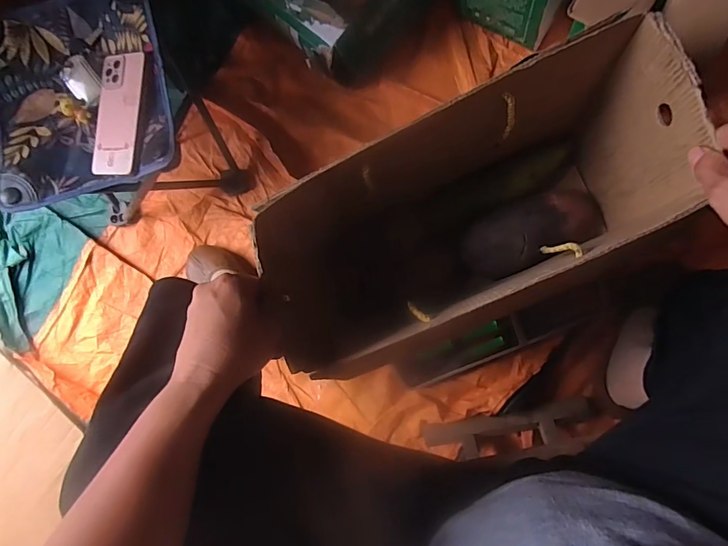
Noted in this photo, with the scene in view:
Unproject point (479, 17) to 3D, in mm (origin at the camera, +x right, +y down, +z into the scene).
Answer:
(176, -390, 667)

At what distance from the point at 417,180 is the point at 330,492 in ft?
1.250

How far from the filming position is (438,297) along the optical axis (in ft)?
1.893

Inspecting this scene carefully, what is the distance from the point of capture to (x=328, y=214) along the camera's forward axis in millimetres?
561

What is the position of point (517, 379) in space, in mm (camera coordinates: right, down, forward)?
(236, 163, 673)

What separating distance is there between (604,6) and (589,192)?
21.6 cm

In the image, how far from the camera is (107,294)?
2.656ft

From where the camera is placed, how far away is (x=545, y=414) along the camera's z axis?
653 millimetres

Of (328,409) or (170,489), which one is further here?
(328,409)

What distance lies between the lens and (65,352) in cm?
82.4

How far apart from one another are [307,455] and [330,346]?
5.48 inches

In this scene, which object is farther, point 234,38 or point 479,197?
point 234,38

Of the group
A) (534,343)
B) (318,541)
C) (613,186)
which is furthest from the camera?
(534,343)

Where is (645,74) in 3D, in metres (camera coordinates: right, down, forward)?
(0.234, -0.165, 0.363)

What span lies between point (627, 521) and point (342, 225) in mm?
411

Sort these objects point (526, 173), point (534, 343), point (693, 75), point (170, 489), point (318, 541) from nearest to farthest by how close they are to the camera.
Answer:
point (170, 489) < point (693, 75) < point (318, 541) < point (526, 173) < point (534, 343)

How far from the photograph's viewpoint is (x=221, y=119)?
753mm

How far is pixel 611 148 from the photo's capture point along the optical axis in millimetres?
462

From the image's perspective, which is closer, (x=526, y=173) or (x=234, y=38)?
(x=526, y=173)

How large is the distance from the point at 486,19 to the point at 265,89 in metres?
0.374

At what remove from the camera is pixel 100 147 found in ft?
1.942

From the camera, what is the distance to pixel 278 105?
748 millimetres

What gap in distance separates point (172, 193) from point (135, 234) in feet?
0.342
